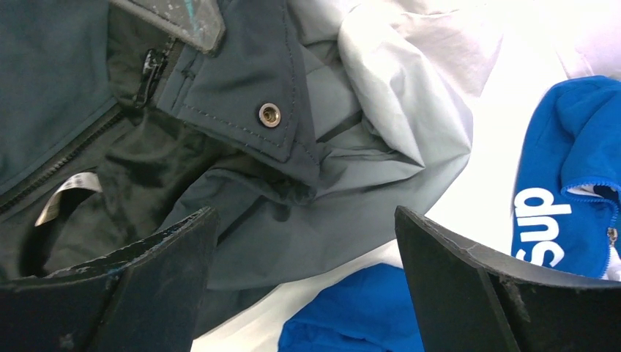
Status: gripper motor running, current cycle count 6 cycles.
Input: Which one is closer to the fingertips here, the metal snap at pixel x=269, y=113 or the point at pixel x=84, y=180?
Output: the metal snap
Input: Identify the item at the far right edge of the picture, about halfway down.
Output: It is a blue fabric item with white lettering and a zipper.
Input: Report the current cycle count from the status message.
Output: 6 cycles
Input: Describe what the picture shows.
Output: Two dark gripper fingers reach over a white surface with a dark grey garment on the left and bright blue fabric items at the right and bottom.
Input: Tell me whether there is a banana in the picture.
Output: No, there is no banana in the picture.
